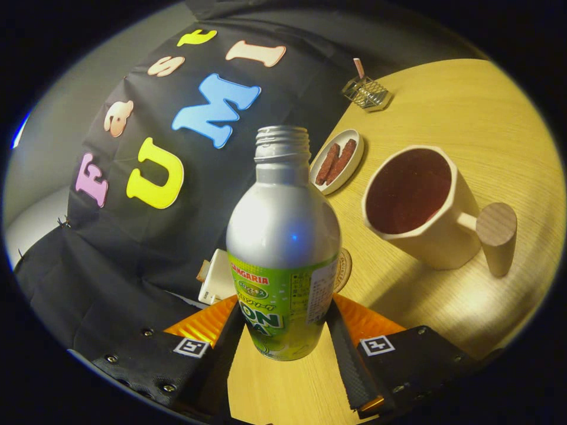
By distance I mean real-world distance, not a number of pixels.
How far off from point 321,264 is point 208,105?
32.21 inches

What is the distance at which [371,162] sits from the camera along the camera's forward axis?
346 millimetres

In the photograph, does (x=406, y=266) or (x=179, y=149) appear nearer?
(x=406, y=266)

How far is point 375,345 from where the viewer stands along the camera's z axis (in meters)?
0.058

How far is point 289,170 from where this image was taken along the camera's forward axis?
3.41 inches

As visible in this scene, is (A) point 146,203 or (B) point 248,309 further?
(A) point 146,203

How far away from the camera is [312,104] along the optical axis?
0.656 metres

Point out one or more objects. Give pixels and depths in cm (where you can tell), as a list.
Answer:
- round coaster [344, 270]
- cream cup [415, 203]
- wooden table [469, 118]
- wire holder [367, 92]
- small white oval dish [338, 161]: 43.7 cm
- silver bottle [283, 236]: 8.0 cm

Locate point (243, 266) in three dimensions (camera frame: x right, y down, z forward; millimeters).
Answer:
(-19, 29, 87)

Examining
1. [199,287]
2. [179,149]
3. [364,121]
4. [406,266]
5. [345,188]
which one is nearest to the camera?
[406,266]

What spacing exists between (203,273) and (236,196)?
1.192 feet

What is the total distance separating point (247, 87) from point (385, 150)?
63.1 centimetres

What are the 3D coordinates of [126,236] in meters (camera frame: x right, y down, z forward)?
(-0.778, 0.124, 0.714)

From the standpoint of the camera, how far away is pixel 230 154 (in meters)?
0.691

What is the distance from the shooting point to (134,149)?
0.641 m

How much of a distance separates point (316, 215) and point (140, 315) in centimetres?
96.8

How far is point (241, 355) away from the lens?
14.82 inches

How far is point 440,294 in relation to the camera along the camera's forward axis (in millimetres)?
119
